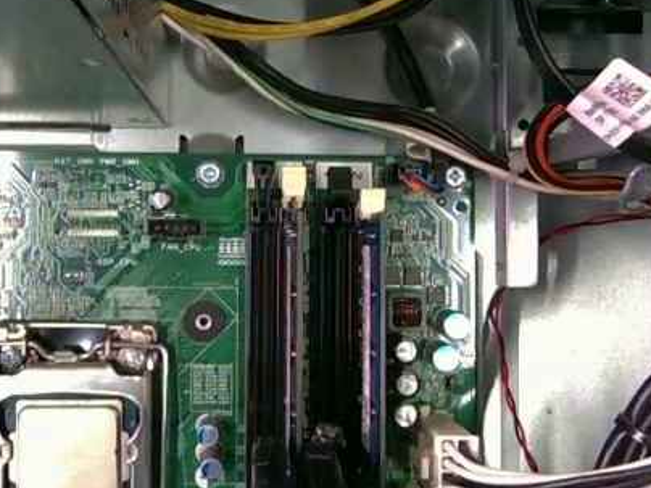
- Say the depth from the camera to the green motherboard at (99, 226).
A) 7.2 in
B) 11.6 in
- A)
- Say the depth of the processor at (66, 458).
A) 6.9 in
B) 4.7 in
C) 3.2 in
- A)
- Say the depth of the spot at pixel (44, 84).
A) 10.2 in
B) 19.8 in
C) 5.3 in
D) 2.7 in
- C)
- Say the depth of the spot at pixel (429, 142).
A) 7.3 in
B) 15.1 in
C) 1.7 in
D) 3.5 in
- A)
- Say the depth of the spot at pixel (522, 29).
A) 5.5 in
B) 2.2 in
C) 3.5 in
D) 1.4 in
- A)
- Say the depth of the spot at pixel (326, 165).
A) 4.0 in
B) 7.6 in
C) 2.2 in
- B)
